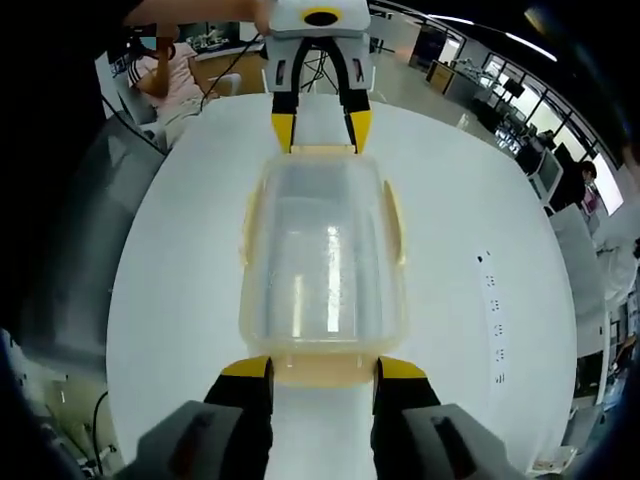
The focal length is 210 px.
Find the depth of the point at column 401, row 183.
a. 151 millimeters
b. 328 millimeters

b

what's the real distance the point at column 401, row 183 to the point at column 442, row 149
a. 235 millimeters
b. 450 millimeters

a

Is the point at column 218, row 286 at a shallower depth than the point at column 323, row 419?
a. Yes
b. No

b

